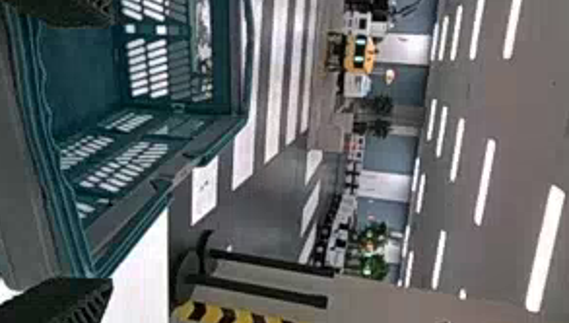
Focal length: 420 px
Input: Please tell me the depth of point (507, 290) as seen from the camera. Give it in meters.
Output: roughly 4.728 m
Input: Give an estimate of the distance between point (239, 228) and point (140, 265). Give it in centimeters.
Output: roughly 311.9 cm
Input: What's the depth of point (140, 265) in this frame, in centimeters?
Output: roughly 59.5 cm
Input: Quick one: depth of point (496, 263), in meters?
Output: roughly 5.213 m
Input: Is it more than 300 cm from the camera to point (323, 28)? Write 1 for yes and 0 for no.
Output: 1
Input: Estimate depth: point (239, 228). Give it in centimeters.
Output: roughly 367.8 cm
